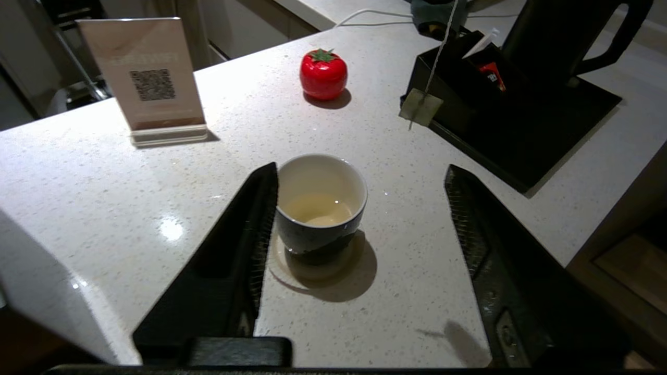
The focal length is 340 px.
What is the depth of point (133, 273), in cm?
34.9
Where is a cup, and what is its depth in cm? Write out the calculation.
Pixel: (323, 191)
Endpoints: (319, 264), (324, 154)
Span in pixels = √((324 - 319)² + (264 - 154)²) = 110 px
Physical span ≈ 11.6 cm
Depth = focal length · physical span / span in pixels = 340 · 11.6 / 110 = 35.9 cm
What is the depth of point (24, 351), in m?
0.20
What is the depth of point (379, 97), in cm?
58.2
